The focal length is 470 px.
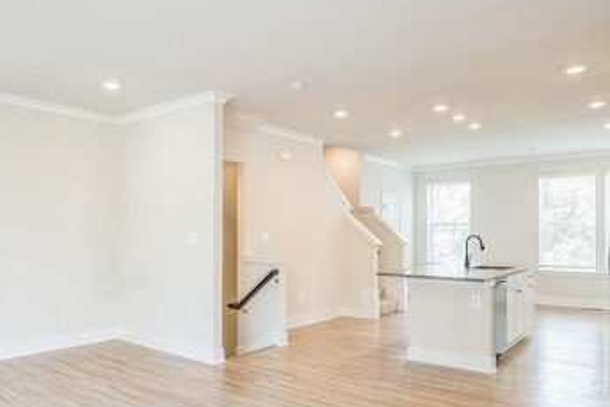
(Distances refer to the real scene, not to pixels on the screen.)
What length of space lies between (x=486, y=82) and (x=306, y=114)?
84.3 inches

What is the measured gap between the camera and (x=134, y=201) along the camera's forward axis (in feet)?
18.9

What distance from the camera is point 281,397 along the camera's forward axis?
3936 millimetres

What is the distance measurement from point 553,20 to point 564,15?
0.26 feet

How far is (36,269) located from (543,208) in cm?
898

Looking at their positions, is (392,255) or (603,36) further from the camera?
(392,255)

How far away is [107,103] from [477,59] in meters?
4.00

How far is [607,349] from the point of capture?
5.91 meters

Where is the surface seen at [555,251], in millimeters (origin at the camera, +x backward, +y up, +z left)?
(-9455, -941, -4788)

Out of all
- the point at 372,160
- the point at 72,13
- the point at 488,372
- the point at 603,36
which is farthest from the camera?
the point at 372,160

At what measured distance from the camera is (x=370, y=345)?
19.0 ft

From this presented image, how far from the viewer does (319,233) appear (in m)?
7.48

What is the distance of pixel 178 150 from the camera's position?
526 centimetres

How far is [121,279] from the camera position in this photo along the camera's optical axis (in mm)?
5890

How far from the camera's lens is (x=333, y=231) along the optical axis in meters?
7.77

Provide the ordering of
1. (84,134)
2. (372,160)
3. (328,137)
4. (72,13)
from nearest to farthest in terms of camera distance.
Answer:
1. (72,13)
2. (84,134)
3. (328,137)
4. (372,160)

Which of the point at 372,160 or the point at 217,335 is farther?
the point at 372,160

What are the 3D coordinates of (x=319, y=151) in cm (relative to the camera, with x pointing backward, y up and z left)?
(-766, 83, -19)

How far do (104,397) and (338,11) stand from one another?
356 centimetres

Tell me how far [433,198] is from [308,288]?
16.5 feet

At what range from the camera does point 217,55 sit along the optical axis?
3946 mm

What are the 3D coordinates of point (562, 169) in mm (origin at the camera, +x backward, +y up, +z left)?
(-9405, 633, -4873)

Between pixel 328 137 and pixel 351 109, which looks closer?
pixel 351 109
